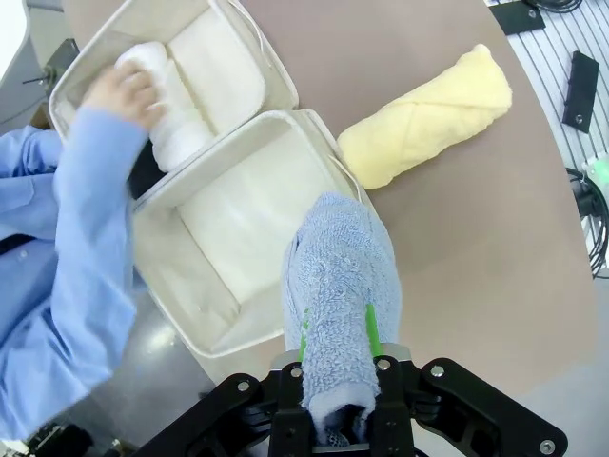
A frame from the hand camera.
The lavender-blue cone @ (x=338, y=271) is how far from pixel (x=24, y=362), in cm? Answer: 43.4 cm.
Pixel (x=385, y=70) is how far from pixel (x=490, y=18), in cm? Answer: 17.4 cm.
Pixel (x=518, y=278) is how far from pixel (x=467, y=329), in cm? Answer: 11.6 cm.
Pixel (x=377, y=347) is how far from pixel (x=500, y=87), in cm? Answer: 34.6 cm.
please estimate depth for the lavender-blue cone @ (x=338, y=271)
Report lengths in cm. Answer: 15.3 cm.
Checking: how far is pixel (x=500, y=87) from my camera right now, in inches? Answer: 12.5 in.
